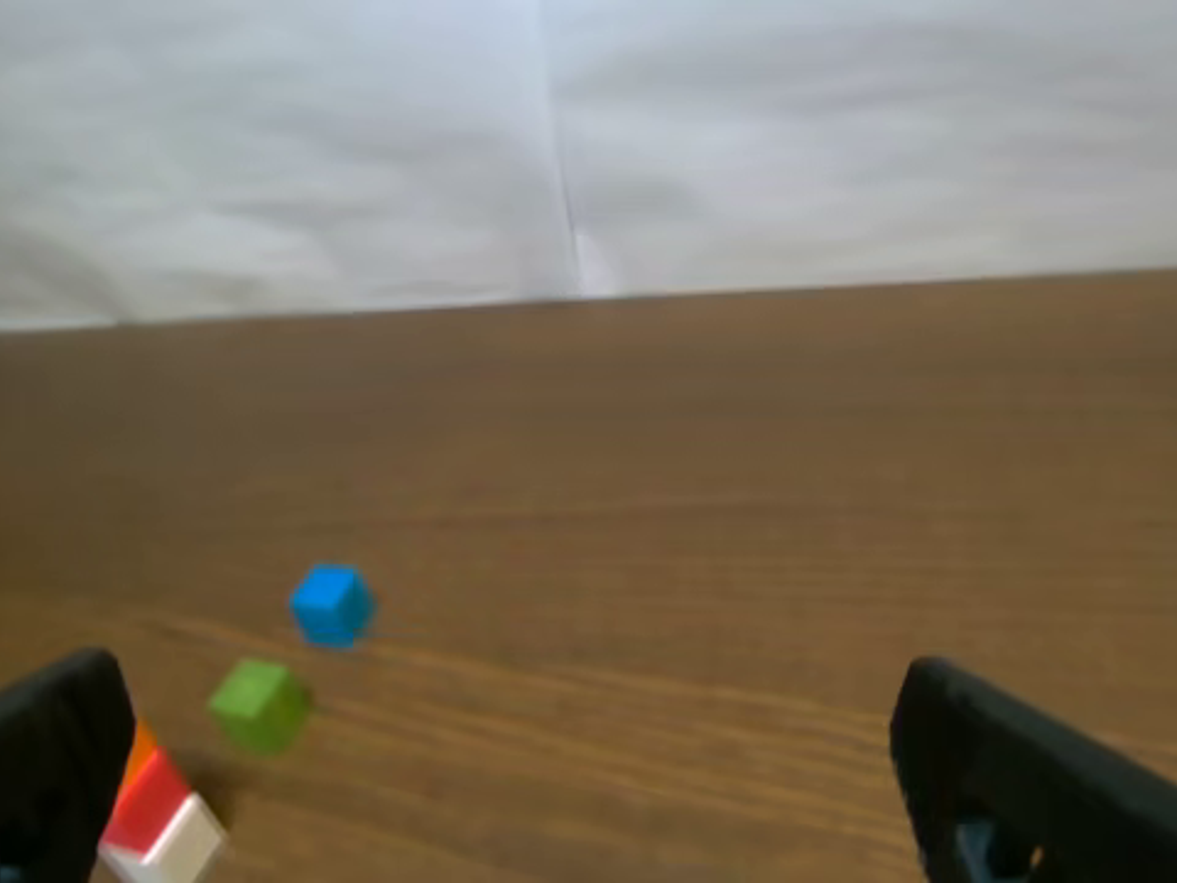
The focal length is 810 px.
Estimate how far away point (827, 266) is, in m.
0.59
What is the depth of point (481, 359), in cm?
61.9
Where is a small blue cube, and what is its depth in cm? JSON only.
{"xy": [332, 602], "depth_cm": 37.6}
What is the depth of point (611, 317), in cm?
62.8
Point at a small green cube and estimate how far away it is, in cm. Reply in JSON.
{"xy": [261, 697], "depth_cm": 33.4}
